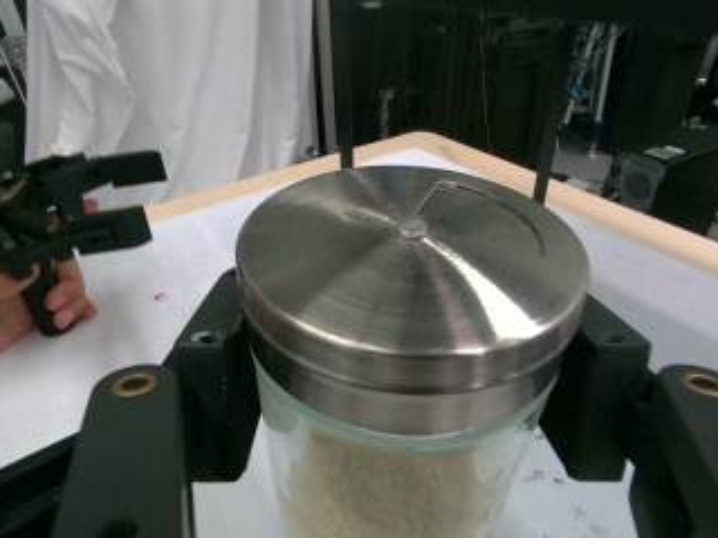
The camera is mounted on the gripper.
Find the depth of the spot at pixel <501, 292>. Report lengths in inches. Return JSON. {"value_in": 2.7}
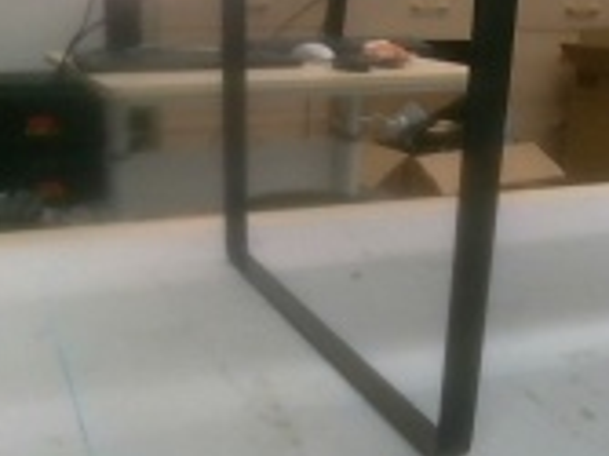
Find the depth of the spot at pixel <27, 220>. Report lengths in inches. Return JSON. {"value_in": 62.1}
